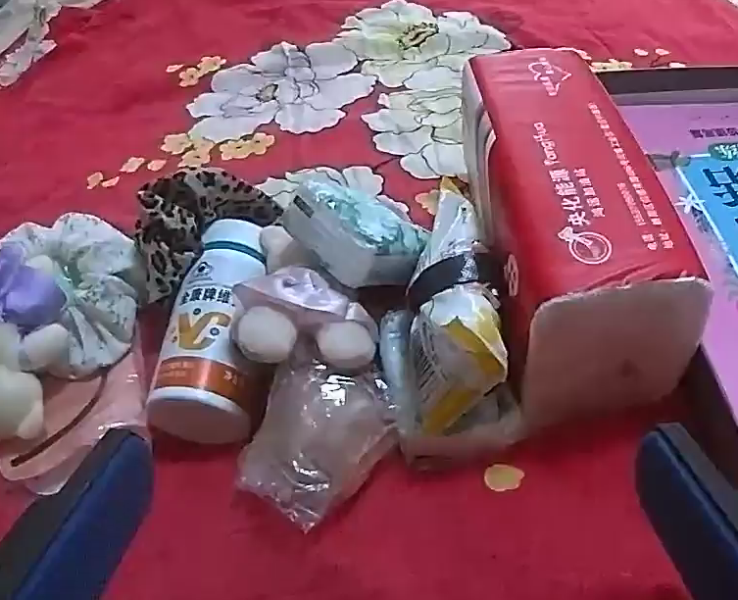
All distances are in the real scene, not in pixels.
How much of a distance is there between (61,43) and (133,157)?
1.073ft

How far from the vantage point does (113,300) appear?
0.292 meters

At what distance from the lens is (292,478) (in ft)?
0.700

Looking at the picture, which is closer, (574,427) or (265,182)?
(574,427)

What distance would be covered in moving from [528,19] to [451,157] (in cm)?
24.3

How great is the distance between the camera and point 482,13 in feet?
1.730

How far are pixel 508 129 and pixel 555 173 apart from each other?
0.120 feet

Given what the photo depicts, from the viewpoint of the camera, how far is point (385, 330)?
27.5 cm

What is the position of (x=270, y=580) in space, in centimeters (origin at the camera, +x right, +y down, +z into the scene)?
(-3.9, 10.9, 21.3)

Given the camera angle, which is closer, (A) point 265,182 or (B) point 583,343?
(B) point 583,343

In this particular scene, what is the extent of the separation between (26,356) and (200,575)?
13.4 centimetres

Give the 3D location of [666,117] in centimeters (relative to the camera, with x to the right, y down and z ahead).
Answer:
(21.1, -12.8, 37.6)

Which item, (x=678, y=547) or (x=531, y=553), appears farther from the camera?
(x=531, y=553)

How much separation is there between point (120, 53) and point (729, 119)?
23.41 inches

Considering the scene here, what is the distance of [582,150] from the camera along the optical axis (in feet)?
0.803

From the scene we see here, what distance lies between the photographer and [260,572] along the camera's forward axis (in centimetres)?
21.7

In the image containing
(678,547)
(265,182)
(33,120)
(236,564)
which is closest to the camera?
(678,547)

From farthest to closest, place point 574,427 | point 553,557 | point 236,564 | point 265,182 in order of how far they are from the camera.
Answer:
point 265,182
point 574,427
point 236,564
point 553,557

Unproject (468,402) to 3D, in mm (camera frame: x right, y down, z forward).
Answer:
(38, 39, 226)

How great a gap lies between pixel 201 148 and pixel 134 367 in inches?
8.15

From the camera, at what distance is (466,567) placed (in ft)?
0.662

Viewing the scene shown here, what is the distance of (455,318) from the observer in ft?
0.717

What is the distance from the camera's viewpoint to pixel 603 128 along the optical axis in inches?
9.98
